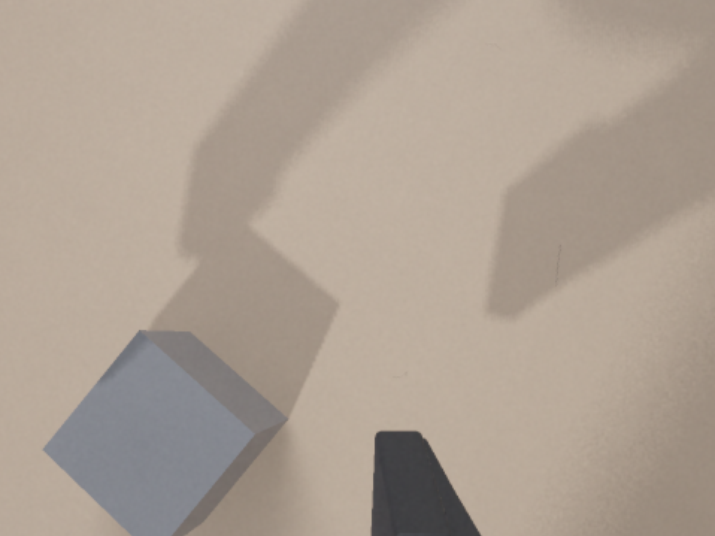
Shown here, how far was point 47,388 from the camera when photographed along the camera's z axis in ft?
0.714

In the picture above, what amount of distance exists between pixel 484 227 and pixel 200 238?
2.85 inches

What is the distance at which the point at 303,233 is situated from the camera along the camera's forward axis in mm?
212

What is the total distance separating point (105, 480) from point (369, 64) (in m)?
0.119

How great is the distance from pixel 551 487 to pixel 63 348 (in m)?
0.128

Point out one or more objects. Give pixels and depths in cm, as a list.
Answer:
- cube [164, 436]: 17.8 cm

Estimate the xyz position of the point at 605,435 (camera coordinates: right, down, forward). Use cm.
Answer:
(5.8, 3.9, 19.9)

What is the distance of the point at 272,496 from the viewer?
0.681 feet

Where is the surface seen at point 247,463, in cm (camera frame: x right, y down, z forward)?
(-2.7, 4.7, 20.0)

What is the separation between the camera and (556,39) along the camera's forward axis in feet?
0.683

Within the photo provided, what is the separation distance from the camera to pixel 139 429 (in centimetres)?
17.8

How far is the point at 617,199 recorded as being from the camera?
0.203 meters

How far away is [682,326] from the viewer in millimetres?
199

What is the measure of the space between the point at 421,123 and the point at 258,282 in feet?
0.189

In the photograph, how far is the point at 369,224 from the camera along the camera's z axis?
0.210 meters
